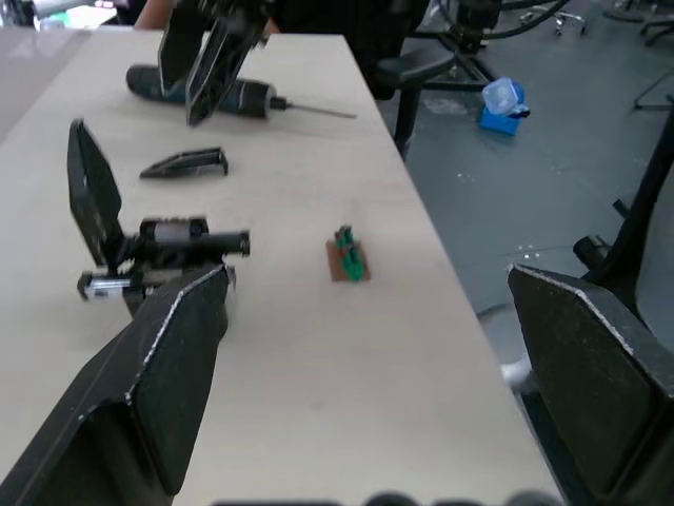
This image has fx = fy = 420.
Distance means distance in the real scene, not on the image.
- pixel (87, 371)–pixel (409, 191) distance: 33.9 cm
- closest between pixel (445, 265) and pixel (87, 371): Pixel (87, 371)
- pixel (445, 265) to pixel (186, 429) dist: 26.3 cm
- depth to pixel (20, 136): 40.8 cm
